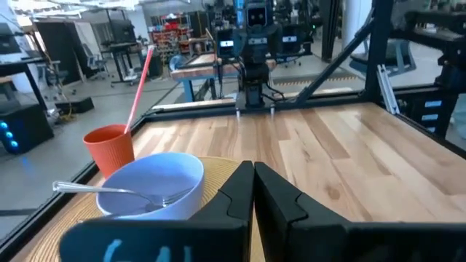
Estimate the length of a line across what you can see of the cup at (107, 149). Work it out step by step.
Real span ≈ 7.3 cm
Edge pixels: (93, 158), (130, 136)
Span in the image = sqrt((130 - 93)^2 + (158 - 136)^2) = 43 px
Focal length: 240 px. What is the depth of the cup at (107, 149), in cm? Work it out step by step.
Distance = focal length * real span / span in the image = 240 * 7.3 / 43 = 40.7 cm
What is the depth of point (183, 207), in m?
0.293
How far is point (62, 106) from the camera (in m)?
3.985
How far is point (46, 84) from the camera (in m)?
4.093
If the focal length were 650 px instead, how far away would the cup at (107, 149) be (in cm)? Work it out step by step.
Distance = focal length * real span / span in the image = 650 * 7.3 / 43 = 110.3 cm
